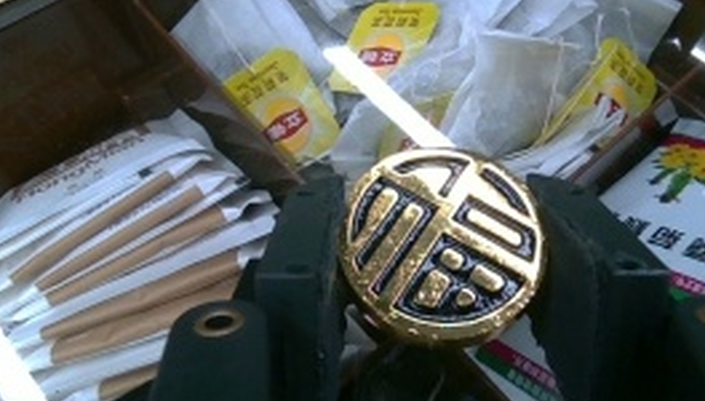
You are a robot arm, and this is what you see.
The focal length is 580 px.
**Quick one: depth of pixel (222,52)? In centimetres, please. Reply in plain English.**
Estimated at 17.2 cm.

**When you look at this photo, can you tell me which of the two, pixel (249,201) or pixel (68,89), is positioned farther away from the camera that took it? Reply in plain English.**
Pixel (68,89), by depth.

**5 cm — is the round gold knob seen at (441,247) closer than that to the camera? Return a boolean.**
false

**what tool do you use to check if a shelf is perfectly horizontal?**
a spirit level

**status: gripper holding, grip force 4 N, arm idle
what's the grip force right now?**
4 N

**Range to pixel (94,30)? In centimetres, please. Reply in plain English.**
It's roughly 16.7 cm from the lens.

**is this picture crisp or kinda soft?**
kinda soft and low-res

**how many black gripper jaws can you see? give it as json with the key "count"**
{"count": 2}

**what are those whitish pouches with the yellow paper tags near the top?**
they're tea bags.

